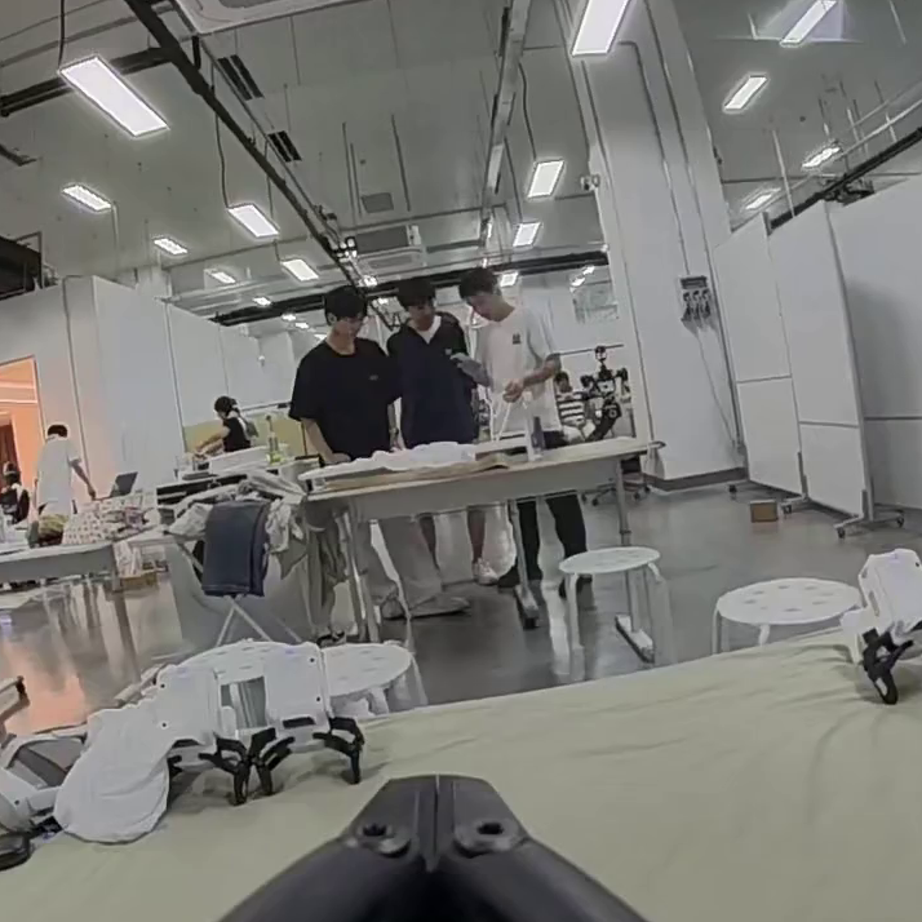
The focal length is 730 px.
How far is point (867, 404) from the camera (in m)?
3.731
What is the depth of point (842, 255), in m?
3.686
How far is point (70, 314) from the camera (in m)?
6.794
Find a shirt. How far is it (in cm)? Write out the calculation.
Position in the image: (340, 389)
Opposite edges: (293, 389), (390, 403)
Apparent span = sqrt((390 - 293)^2 + (403 - 389)^2) = 98 px
Real span ≈ 51.1 cm
Distance from the camera = focal length * real span / apparent span = 730 * 51.1 / 98 = 380.6 cm
